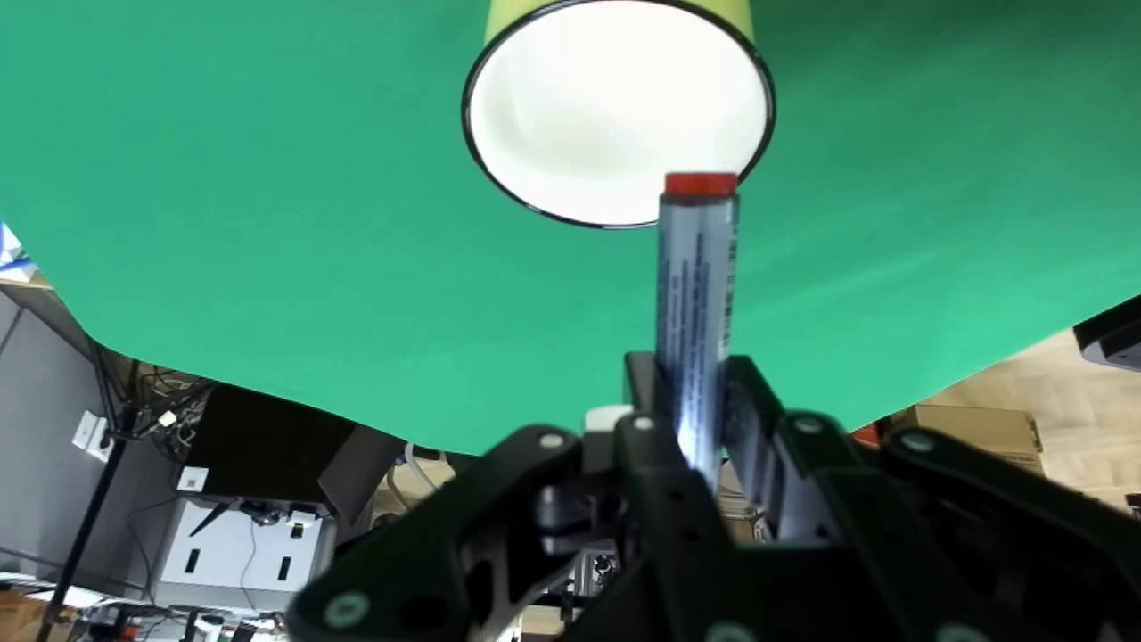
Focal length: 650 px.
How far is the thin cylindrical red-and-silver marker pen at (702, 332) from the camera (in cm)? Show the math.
Physical size ≈ 1.7 cm
Edges: (656, 330), (729, 334)
Size in pixels = √((729 − 656)² + (334 − 330)²) = 73 px
Distance = focal length × physical size / size in pixels = 650 × 1.7 / 73 = 15.1 cm
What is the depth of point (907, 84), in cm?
27.9
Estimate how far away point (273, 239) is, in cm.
40.6
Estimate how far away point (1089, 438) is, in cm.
267.5
